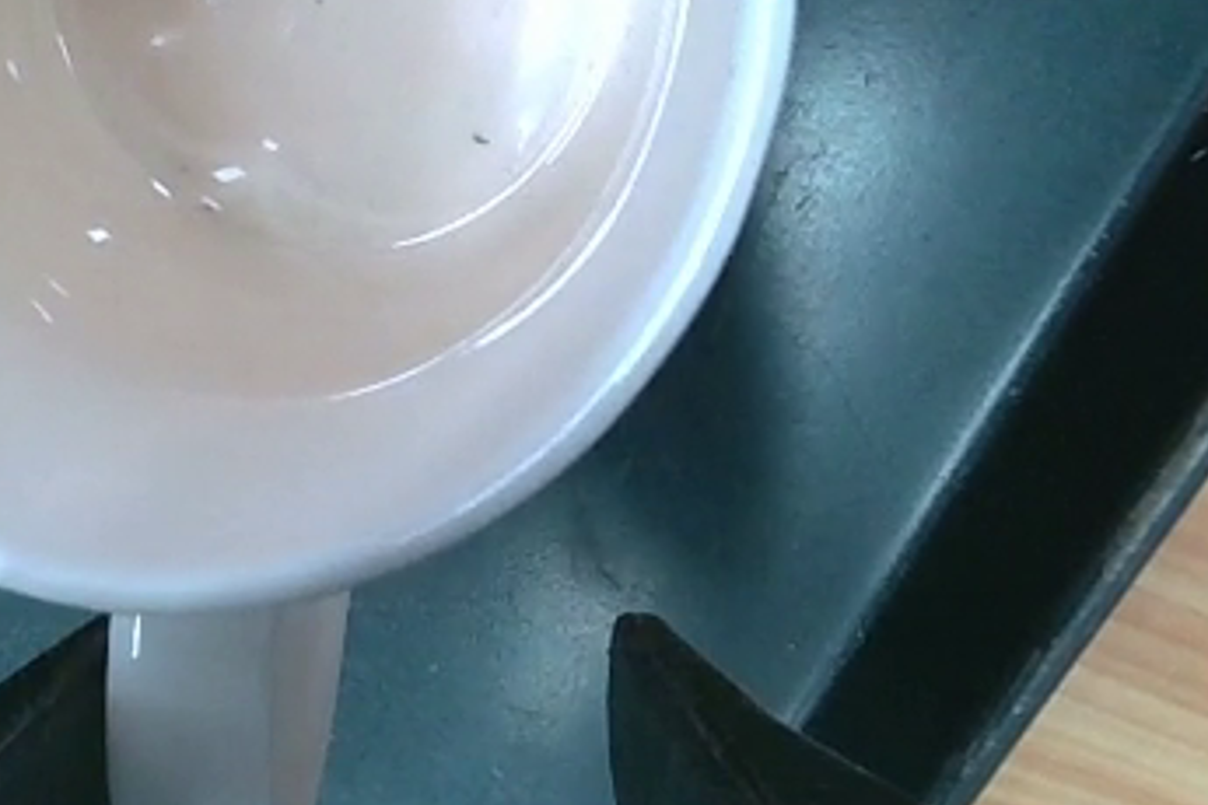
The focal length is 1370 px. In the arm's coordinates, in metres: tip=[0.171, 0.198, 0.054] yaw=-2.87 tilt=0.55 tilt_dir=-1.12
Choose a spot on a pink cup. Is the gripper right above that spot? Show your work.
Pink cup: pixel (99, 61)
Going straight down, the gripper lands at: (379, 649)
Offset right in the image: about -0.029 m
Offset up in the image: about 0.061 m
Image right, in the arm's axes = (cos(yaw), sin(yaw)) = (cos(-2.87), sin(-2.87)) = (-0.963, -0.268)
Image up, in the arm's axes = (-sin(yaw), cos(yaw)) = (0.268, -0.963)
Move = offset right * image right + offset up * image up = -0.029 * (-0.963, -0.268) + 0.061 * (0.268, -0.963) = (0.044, -0.051) m
New position = tip + move = (0.171, 0.198) + (0.044, -0.051) = (0.215, 0.147) m
Distance to move = sqrt(0.044^2 + (-0.051)^2) = 0.067 m
Lined up (within 0.02 m)? 0.067 >= 0.02, so no
